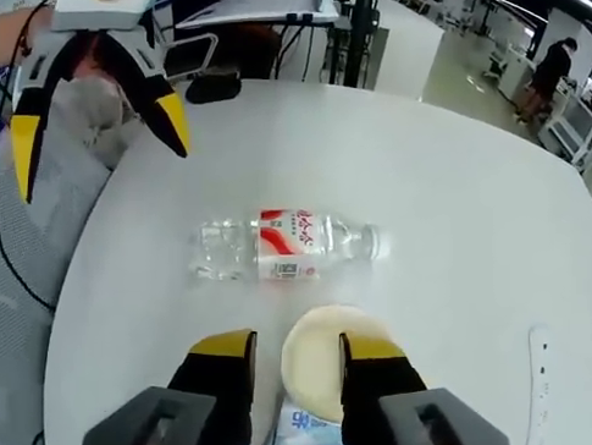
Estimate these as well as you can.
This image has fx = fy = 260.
- is the camera less than 200 mm away from point 147,201
Answer in JSON.
- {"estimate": false}
- Check whether the distance from the camera to point 199,218 is below 500 mm. Answer in JSON.
- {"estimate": true}
- Point 410,65 vs point 466,88: is the first one farther from the camera? Answer in JSON.
- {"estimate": false}
